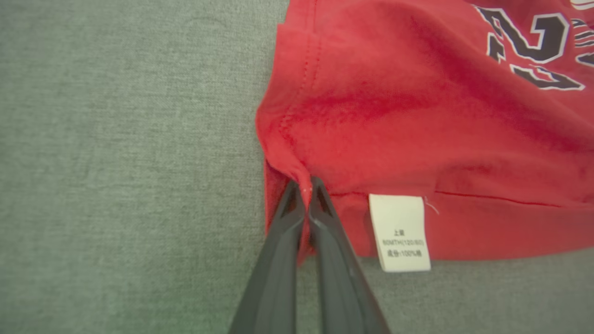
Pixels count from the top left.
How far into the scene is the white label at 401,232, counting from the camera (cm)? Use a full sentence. The depth of the white label at 401,232 is 9.9 centimeters.
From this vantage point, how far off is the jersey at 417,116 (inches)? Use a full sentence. Seen from the camera, the jersey at 417,116 lies at a depth of 4.8 inches.
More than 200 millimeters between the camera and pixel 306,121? Nope
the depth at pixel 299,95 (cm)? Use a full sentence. From the viewpoint of this photo, pixel 299,95 is 10.3 centimeters away.
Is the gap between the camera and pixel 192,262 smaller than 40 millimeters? Nope
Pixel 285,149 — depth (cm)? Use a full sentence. In this image, the depth of pixel 285,149 is roughly 10.4 centimeters.
